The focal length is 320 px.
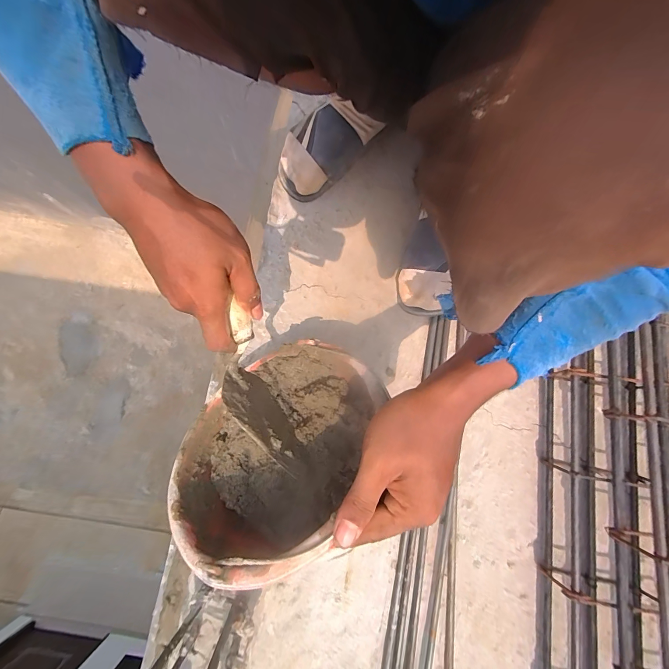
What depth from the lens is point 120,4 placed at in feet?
0.749

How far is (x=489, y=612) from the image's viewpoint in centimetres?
44.9

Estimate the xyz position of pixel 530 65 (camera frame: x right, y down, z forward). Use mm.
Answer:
(70, -96, 116)

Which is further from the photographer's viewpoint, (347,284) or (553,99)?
(347,284)

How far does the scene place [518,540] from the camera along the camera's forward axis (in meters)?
0.468

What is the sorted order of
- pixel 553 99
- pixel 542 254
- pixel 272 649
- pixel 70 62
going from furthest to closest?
pixel 272 649 > pixel 70 62 > pixel 542 254 > pixel 553 99

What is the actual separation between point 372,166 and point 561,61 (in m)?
0.519

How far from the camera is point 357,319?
0.537 meters

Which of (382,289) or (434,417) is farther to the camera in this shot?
(382,289)

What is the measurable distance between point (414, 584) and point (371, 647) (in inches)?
3.97

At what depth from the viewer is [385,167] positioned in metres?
0.583

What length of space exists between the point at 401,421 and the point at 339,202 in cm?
45.0

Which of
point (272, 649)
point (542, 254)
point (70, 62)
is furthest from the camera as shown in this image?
point (272, 649)

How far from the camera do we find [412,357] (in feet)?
1.731

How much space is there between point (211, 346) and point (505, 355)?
0.833ft

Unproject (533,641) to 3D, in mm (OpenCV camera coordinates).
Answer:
(274, 422, 445)

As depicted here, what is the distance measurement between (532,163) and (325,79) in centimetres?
30.0

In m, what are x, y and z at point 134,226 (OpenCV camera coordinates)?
(-0.158, -0.086, 0.256)

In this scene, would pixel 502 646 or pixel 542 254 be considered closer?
pixel 542 254

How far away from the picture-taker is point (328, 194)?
57.8cm

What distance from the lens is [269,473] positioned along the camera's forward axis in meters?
0.369

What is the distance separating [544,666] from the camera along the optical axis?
43.1 centimetres

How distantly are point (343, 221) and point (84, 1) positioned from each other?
397 millimetres
